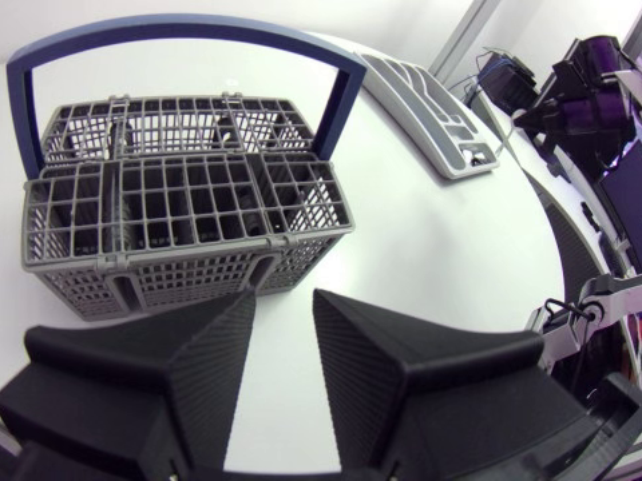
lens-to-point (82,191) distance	144 mm
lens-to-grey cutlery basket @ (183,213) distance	172 mm
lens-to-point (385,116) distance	576 mm
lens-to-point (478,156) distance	643 mm
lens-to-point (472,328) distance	376 mm
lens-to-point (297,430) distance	231 mm
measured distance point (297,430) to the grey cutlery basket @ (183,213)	207 mm
